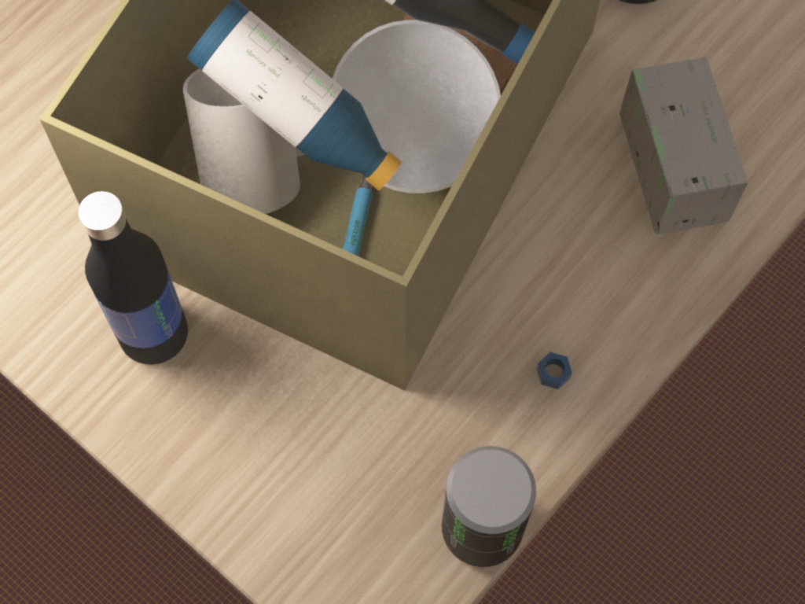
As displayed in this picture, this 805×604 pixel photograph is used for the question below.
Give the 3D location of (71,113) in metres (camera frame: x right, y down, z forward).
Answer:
(-0.250, -0.142, 1.053)

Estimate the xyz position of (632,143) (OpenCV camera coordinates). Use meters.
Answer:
(0.206, -0.142, 1.252)

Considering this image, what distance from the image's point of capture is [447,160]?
1.215 m

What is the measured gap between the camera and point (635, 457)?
2036 millimetres

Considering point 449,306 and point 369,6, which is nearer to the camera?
point 449,306

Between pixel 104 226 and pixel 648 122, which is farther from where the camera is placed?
pixel 648 122

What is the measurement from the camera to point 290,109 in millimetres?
1079

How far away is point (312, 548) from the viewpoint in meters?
1.122

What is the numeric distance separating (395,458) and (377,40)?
1.167 feet

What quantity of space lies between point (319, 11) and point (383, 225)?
0.763ft

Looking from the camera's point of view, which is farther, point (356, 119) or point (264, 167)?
point (264, 167)

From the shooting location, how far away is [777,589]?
6.438 feet

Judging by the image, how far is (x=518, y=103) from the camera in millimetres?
1086

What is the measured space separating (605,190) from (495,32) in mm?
188

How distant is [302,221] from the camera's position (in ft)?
4.042

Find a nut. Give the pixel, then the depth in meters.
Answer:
[556, 361], 1.177 meters

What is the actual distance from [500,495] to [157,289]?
0.998 ft

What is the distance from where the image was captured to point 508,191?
1242 mm
